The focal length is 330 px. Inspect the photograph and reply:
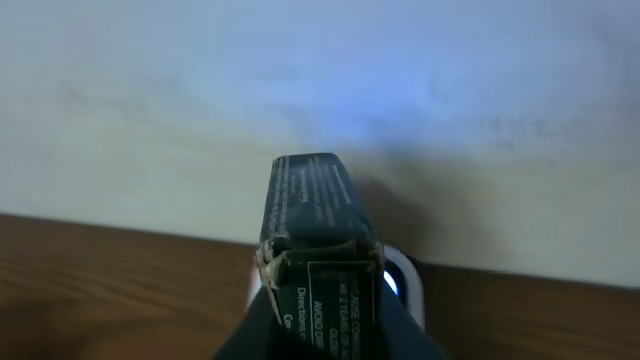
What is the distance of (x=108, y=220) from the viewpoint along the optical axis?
293 mm

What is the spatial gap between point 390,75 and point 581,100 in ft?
0.28

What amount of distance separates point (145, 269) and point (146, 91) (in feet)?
0.53

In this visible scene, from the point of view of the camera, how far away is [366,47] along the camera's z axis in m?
0.14

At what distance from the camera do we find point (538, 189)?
0.19 m

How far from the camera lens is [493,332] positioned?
22.4cm

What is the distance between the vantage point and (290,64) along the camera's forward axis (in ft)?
0.51

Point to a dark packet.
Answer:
(315, 216)

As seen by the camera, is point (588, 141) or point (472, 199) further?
point (472, 199)

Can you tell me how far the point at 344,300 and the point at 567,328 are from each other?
244 mm

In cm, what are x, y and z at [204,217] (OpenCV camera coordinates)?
(-9.1, 3.2, 26.3)

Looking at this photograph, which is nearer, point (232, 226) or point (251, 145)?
point (251, 145)

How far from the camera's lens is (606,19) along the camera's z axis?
119mm

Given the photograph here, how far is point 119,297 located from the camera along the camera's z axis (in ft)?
0.83

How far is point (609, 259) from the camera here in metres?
0.22

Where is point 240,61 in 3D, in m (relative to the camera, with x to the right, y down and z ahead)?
(-0.037, -0.057, 0.157)

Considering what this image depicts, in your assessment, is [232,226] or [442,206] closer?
[442,206]

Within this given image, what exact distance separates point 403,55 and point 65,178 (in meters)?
0.27
